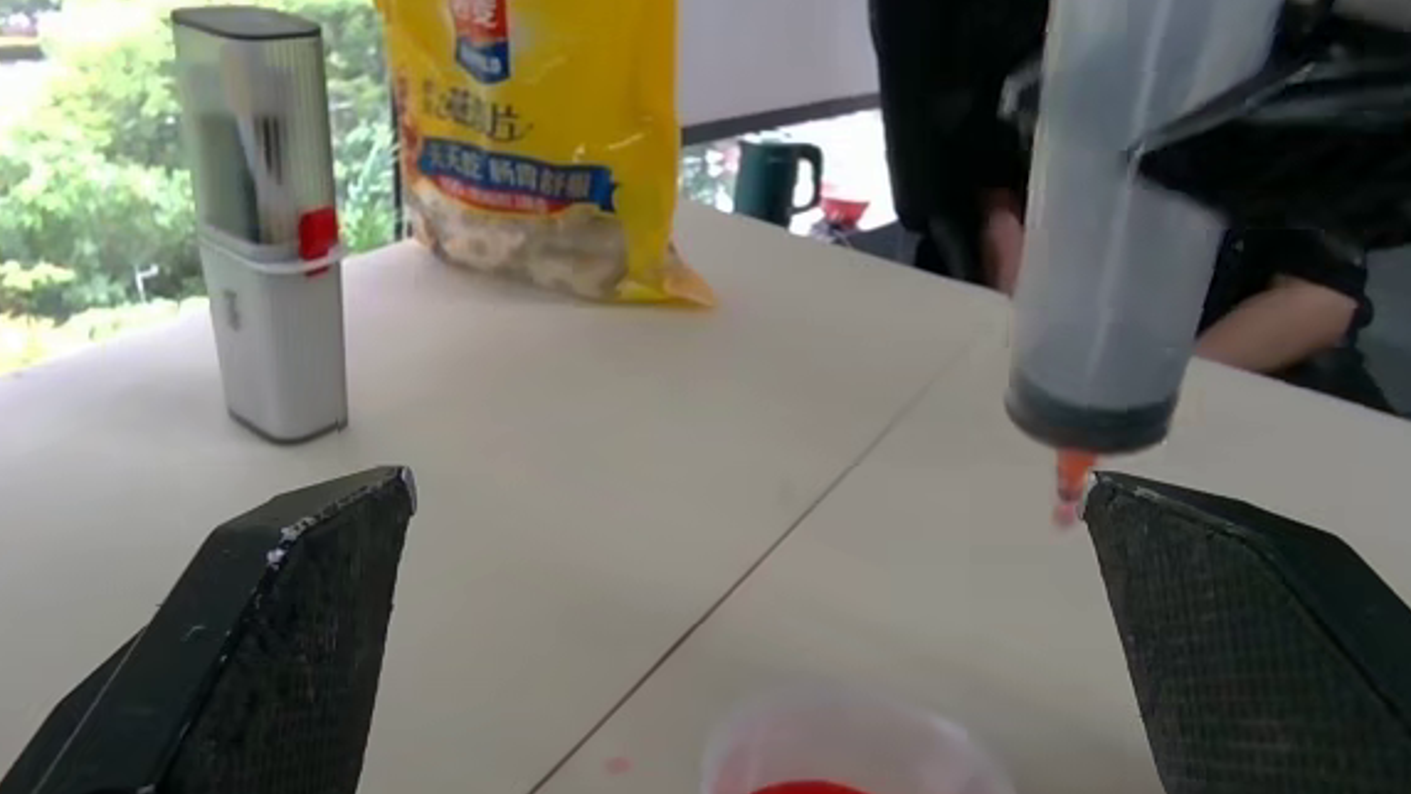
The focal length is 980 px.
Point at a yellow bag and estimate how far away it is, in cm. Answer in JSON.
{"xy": [526, 60], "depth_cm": 57.4}
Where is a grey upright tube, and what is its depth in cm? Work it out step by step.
Location: (267, 223)
Opposite edges: (244, 7), (288, 442)
Size in the image = √((288 − 244)² + (442 − 7)²) = 437 px
Real size ≈ 19.8 cm
Distance from the camera = focal length × real size / size in the image = 980 × 19.8 / 437 = 44.4 cm
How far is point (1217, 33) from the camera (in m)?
0.165
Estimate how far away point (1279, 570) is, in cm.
7.2
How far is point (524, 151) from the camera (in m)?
0.599
